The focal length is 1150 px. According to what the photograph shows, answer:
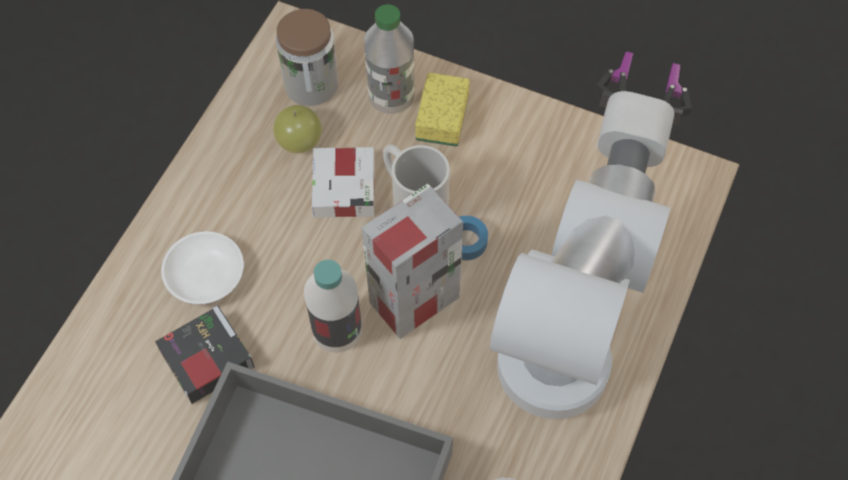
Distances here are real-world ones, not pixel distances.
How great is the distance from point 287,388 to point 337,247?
216 millimetres

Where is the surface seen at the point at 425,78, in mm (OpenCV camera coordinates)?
(2, -215, 1538)

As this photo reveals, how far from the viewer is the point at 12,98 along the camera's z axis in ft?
8.39

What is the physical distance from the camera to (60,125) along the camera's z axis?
99.20 inches

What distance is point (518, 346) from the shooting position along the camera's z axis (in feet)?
3.52

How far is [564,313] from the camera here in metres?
1.05

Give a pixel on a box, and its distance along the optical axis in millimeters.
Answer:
(413, 260), 1210 millimeters

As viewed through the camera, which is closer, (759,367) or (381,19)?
(381,19)

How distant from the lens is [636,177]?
126.8cm

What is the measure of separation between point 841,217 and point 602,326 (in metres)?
1.53

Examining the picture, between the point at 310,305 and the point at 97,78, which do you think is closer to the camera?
the point at 310,305

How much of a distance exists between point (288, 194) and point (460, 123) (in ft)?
0.77

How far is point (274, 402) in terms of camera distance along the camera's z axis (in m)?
1.31

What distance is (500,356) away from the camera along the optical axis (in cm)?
130.4

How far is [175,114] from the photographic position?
8.309 ft

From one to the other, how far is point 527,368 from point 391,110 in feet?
1.34

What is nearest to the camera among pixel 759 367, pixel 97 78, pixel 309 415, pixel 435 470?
pixel 435 470

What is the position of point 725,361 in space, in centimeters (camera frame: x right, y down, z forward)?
(58.5, 23.6, 223.8)
